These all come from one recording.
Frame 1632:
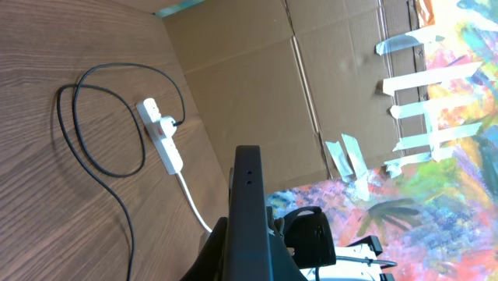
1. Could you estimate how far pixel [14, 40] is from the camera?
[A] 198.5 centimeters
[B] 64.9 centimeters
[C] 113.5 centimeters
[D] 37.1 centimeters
[D] 37.1 centimeters
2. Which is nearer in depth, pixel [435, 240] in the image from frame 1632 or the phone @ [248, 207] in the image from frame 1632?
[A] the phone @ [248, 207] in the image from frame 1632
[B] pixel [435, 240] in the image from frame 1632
[A] the phone @ [248, 207] in the image from frame 1632
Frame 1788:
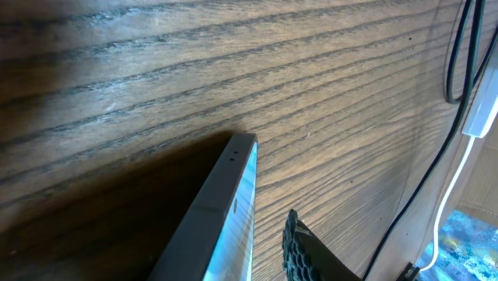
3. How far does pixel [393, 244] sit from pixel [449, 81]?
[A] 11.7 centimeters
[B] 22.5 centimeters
[B] 22.5 centimeters
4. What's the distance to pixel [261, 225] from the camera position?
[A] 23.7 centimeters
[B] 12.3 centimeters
[B] 12.3 centimeters
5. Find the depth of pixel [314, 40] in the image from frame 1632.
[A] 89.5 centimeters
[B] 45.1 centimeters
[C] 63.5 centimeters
[A] 89.5 centimeters
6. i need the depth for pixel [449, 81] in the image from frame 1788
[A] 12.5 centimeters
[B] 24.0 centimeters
[B] 24.0 centimeters
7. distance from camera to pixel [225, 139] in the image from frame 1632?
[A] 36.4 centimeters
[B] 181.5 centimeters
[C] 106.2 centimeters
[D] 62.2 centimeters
[C] 106.2 centimeters
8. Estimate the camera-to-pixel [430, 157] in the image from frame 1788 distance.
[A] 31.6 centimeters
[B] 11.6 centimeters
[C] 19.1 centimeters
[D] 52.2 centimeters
[A] 31.6 centimeters
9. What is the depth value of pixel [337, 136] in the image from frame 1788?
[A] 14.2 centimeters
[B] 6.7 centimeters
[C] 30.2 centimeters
[A] 14.2 centimeters
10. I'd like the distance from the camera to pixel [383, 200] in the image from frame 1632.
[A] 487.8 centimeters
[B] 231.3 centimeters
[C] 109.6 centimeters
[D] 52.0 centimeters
[C] 109.6 centimeters
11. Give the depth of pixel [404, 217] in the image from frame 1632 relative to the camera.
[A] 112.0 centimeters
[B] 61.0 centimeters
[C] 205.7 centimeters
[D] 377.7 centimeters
[A] 112.0 centimeters
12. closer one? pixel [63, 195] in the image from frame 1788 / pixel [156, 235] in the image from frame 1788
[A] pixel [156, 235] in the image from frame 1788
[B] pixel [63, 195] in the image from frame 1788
[B] pixel [63, 195] in the image from frame 1788
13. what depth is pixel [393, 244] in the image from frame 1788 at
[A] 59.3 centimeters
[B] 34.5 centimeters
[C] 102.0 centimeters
[B] 34.5 centimeters
